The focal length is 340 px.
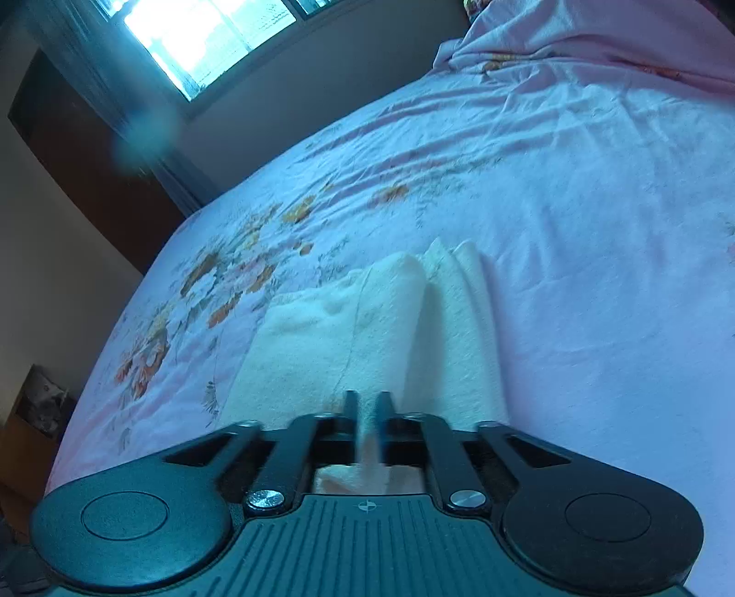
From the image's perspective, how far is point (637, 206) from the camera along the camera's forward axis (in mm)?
199

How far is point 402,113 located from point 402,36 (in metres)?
1.136

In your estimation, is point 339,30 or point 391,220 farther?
point 339,30

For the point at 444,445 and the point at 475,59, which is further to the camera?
the point at 475,59

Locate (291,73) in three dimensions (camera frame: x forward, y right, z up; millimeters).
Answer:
(1407, -385, 1251)

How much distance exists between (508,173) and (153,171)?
2.098 metres

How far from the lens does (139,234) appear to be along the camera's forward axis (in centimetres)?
213.1

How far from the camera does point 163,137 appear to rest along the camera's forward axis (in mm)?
1592

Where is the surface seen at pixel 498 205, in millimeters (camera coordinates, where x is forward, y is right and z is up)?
(283, 120, 102)

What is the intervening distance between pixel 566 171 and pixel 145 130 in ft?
7.038

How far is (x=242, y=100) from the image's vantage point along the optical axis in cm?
150.0

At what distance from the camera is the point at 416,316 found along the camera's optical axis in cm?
19.3

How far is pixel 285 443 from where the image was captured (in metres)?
0.079

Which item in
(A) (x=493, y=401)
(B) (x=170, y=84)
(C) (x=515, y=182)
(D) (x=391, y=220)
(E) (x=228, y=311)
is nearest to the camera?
(A) (x=493, y=401)

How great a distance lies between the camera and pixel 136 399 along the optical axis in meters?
0.470

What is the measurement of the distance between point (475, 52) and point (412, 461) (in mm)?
817

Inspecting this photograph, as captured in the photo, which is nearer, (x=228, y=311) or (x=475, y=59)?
(x=228, y=311)

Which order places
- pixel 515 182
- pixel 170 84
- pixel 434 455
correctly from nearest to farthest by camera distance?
pixel 434 455
pixel 515 182
pixel 170 84

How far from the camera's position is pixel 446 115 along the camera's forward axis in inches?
19.89

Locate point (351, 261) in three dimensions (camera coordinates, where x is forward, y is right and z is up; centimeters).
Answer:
(35.2, -1.5, 5.8)

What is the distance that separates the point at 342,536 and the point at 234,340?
1.215ft

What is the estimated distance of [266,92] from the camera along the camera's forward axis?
1.476 m

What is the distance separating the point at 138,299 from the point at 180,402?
72.4 cm
